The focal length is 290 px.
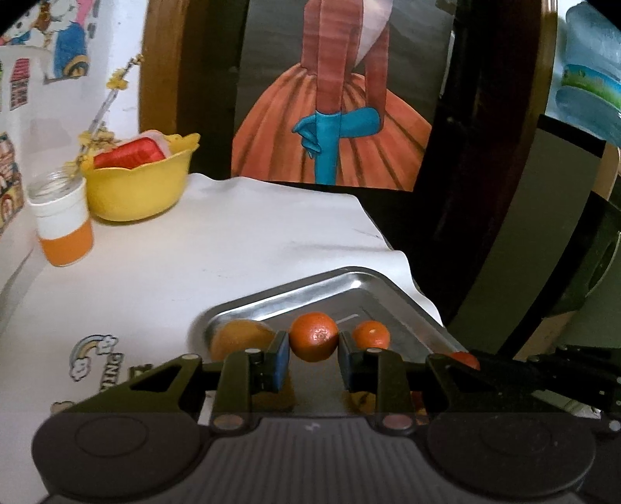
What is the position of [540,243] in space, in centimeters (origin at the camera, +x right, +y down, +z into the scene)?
(57.1, -6.6, 55.8)

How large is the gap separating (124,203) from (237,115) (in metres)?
0.458

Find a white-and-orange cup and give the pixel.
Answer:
(62, 228)

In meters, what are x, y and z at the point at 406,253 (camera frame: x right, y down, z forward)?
(0.365, -0.063, 1.096)

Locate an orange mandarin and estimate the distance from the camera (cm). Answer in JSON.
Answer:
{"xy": [314, 336], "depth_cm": 14.7}

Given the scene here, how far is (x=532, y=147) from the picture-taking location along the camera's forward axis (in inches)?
21.39

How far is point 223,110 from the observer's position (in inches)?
24.88

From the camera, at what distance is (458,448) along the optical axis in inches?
1.81

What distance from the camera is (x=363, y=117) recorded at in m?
0.728

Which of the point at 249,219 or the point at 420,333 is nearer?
the point at 420,333

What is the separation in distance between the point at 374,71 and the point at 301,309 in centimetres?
71.8

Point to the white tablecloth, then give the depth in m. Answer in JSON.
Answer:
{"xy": [217, 240], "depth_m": 0.358}

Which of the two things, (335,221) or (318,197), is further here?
(318,197)

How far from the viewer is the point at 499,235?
704mm

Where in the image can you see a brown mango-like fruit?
(241, 341)

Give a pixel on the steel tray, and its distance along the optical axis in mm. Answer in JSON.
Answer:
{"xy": [349, 277], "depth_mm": 305}

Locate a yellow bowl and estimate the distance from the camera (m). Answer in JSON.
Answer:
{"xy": [142, 188], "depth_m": 0.316}

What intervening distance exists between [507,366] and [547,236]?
632mm

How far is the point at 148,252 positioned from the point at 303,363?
0.237 metres

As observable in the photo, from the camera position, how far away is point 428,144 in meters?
0.821

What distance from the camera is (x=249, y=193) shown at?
1.596 feet

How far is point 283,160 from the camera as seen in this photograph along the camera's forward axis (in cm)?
76.0

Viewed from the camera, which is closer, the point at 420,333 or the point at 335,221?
the point at 420,333
